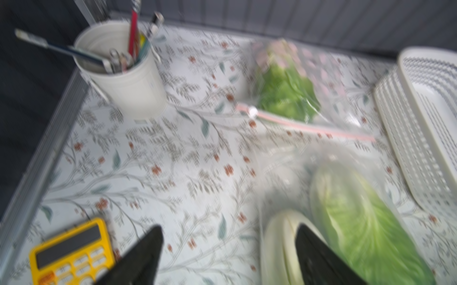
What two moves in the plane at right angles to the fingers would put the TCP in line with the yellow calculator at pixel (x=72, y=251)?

Left: 204 mm, then down: 125 mm

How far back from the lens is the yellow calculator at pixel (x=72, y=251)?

About 208 mm

